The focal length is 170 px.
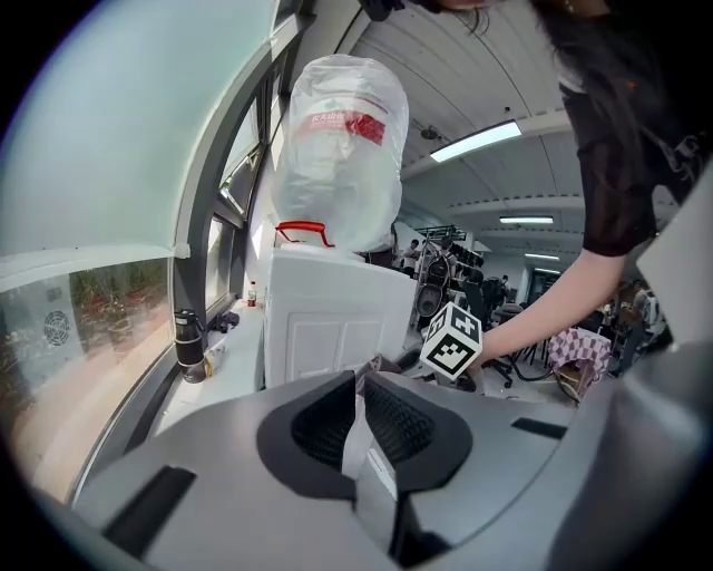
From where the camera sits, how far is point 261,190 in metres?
1.27

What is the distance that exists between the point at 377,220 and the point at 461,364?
11.32 inches

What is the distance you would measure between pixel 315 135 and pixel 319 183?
0.321ft

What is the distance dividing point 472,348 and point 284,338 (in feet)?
0.84

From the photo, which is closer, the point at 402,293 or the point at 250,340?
the point at 402,293

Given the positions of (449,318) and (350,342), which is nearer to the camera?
(449,318)

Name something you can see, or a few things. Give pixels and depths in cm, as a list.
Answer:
- dispenser [333, 319]: 25.2 cm

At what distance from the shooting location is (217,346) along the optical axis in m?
0.62

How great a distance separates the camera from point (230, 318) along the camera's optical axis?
0.88m

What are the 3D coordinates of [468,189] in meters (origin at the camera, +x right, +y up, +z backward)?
(2.188, 1.971, -2.744)

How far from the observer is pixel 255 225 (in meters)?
1.31

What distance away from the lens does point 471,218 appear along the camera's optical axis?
12.137ft

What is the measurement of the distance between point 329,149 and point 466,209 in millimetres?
4410

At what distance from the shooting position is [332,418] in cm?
7.8

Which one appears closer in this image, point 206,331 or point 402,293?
point 402,293

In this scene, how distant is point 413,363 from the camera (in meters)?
0.29

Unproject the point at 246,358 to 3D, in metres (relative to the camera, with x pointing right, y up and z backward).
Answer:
(-0.483, -0.307, -0.616)

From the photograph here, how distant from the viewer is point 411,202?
361.8 cm
